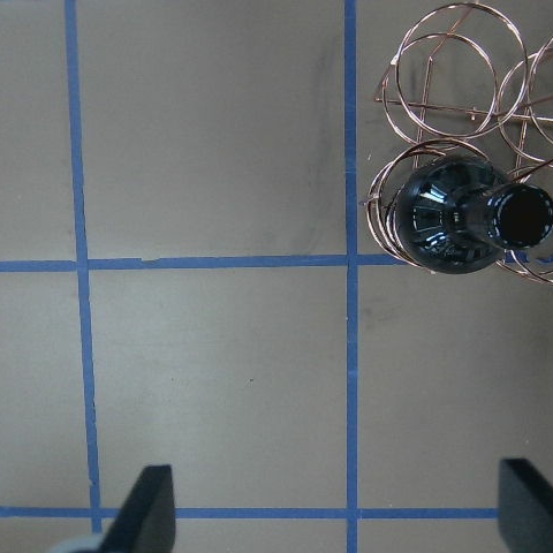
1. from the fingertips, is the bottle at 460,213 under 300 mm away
yes
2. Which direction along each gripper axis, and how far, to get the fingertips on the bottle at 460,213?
right by 74 mm; up by 77 mm; forward by 126 mm
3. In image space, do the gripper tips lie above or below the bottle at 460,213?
below
